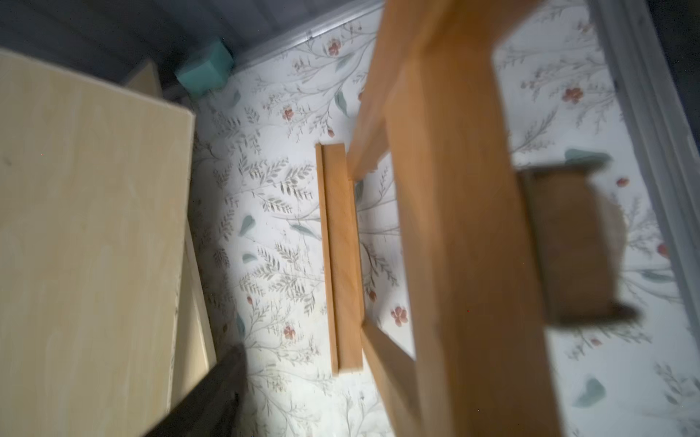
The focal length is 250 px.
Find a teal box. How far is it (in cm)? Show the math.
Pixel: (202, 75)
Endpoints: (182, 85), (232, 56)
Size in pixels = √((232 - 182)² + (85 - 56)²) = 58 px
True size ≈ 7.8 cm
Distance = focal length · true size / size in pixels = 250 · 7.8 / 58 = 33.6 cm
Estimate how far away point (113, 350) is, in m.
0.19
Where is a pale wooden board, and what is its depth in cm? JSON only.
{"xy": [96, 146], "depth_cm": 17.5}
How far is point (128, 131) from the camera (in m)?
0.19
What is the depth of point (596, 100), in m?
0.21
